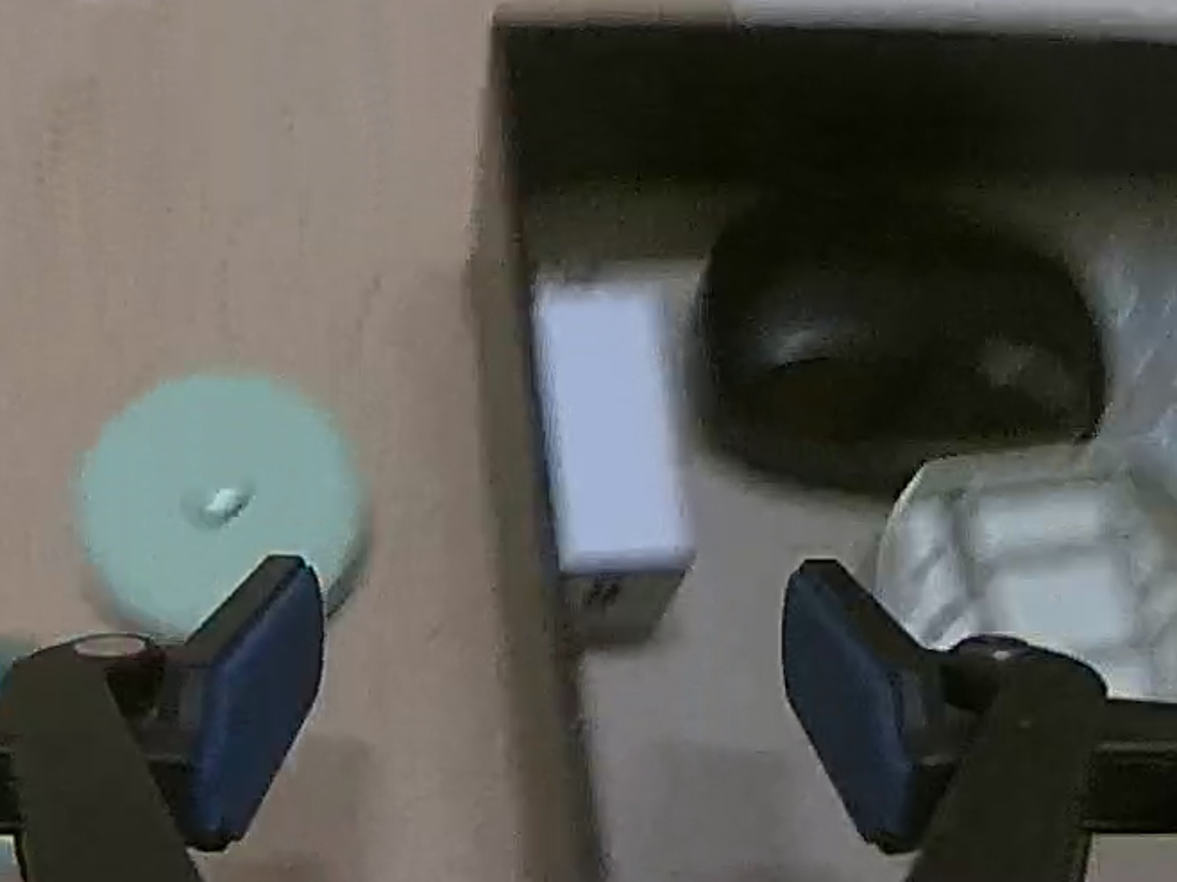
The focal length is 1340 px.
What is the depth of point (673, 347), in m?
0.251
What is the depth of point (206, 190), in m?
0.267
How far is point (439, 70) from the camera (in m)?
0.292
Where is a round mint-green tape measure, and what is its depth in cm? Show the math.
Location: (213, 476)
Endpoints: (77, 529), (357, 472)
Size in the image = sqrt((357 - 77)^2 + (529 - 472)^2) = 286 px
Real size: about 4.9 cm
Distance = focal length * real size / size in the image = 1340 * 4.9 / 286 = 23.0 cm
